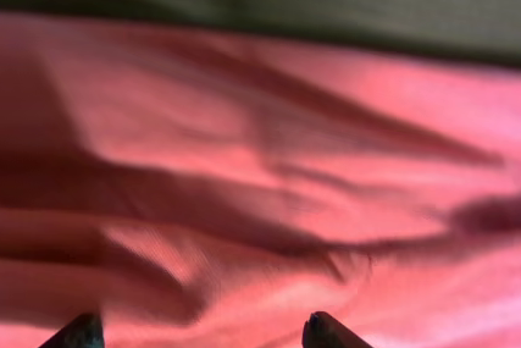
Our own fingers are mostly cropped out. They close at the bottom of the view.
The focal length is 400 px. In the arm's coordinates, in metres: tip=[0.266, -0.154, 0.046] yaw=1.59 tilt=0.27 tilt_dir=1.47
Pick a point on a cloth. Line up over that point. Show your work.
Cloth: at (203, 184)
Where the gripper would land: (175, 258)
Error right in the image ≈ 0.013 m
Error up in the image ≈ 0.015 m
Image right, in the arm's axes = (cos(yaw), sin(yaw)) = (cos(1.59), sin(1.59)) = (-0.019, 1.000)
Image up, in the arm's axes = (-sin(yaw), cos(yaw)) = (-1.000, -0.019)
Move = error right × image right + error up × image up = 0.013 × (-0.019, 1.000) + 0.015 × (-1.000, -0.019) = (-0.015, 0.013) m
New position = tip + move = (0.266, -0.154) + (-0.015, 0.013) = (0.251, -0.141) m
Length of the move = √((-0.015)² + 0.013²) = 0.01985 m
Already lined up (within 0.02 m)? 0.01985 < 0.02, so yes
